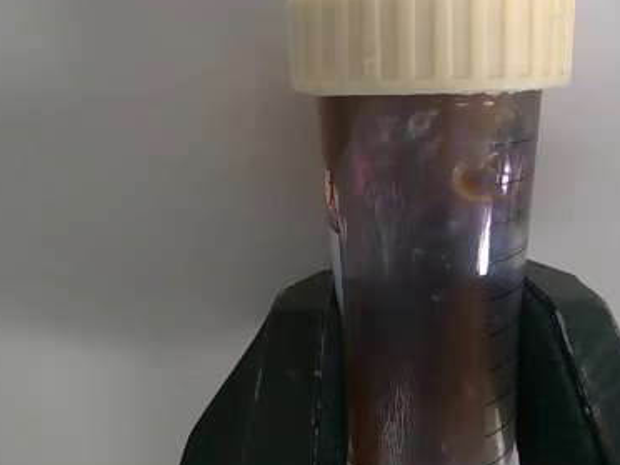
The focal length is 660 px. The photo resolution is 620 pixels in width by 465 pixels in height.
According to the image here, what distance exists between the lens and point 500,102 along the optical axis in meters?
0.070

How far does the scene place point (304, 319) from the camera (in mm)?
78

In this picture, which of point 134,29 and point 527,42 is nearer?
point 527,42

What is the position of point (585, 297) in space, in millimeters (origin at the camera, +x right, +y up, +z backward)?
(33, -8, -77)

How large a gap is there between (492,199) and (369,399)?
29 millimetres

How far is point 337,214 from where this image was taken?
0.257 feet

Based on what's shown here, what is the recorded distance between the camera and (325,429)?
6.8cm

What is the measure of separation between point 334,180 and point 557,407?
0.116ft

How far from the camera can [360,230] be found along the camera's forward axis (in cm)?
7.6

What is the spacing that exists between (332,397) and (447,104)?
0.115ft

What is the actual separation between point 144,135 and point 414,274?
0.157 ft

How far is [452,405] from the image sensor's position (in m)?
0.079

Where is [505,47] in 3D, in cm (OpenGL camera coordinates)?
(2.0, 1.9, -6.7)

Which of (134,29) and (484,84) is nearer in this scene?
(484,84)

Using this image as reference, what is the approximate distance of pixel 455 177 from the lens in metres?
0.070

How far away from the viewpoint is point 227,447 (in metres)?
0.064

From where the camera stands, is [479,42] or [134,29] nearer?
[479,42]

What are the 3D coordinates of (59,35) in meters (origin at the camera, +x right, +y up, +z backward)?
(-0.036, 0.028, -0.096)

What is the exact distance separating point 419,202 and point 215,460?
1.32 inches

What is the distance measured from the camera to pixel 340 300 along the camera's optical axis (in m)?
0.082

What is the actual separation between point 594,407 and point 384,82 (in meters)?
0.039
